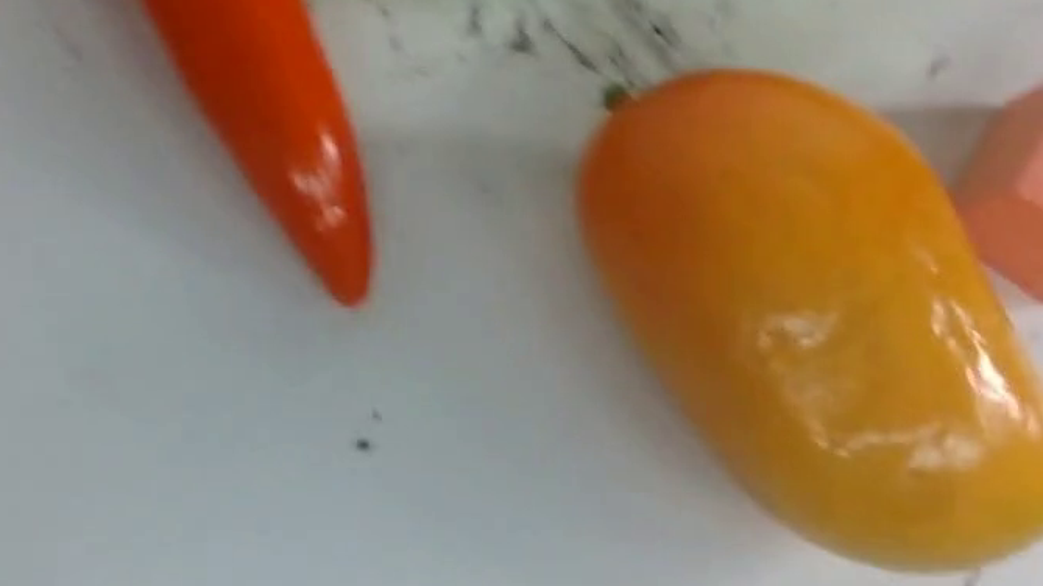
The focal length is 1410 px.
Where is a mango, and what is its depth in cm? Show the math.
Pixel: (825, 315)
Opposite edges: (689, 75), (948, 571)
Span in the image = sqrt((948 - 689)^2 + (571 - 75)^2) = 560 px
True span: about 10.4 cm
Depth = focal length * true span / span in the image = 1410 * 10.4 / 560 = 26.2 cm
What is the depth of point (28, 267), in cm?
30.0
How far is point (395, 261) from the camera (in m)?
0.31
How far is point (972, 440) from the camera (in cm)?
24.5
